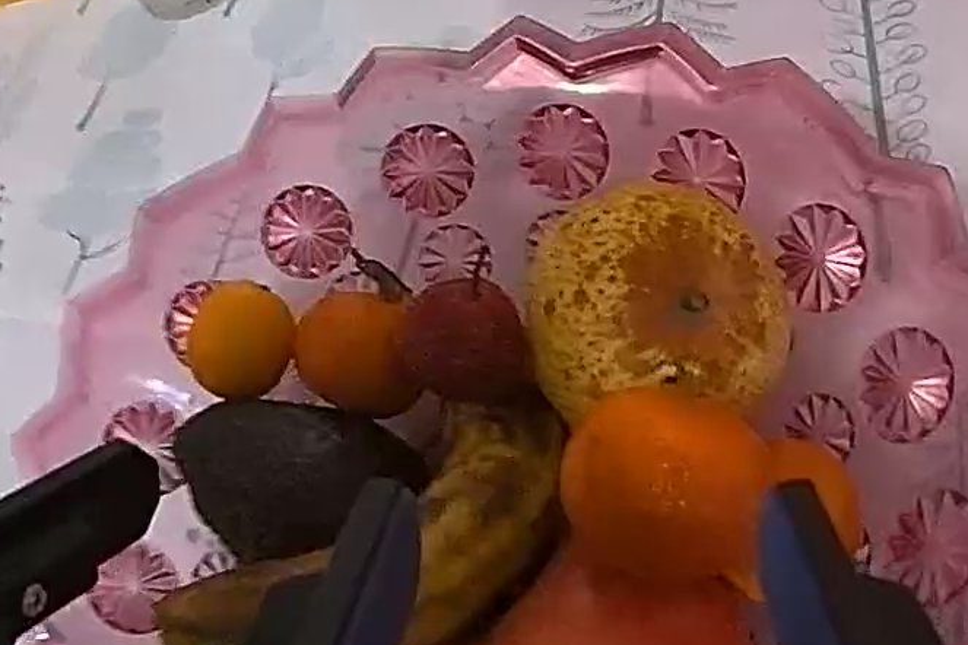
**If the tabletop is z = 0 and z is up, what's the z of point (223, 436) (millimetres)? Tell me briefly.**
Its height is 59 mm.

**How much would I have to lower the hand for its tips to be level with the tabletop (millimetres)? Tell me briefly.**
The drop is 128 mm.

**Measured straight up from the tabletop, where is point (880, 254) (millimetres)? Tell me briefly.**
It's 53 mm up.

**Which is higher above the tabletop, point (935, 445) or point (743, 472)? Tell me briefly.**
It's point (743, 472).

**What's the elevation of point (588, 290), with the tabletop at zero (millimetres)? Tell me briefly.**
Its height is 75 mm.

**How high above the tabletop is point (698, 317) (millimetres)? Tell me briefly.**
Its height is 69 mm.

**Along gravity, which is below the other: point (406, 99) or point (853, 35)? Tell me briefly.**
Point (853, 35) is lower.

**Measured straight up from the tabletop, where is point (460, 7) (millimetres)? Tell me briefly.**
Its height is 0 mm.

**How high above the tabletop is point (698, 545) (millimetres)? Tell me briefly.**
Its height is 81 mm.

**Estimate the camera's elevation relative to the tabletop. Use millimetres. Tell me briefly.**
The camera is at 256 mm.

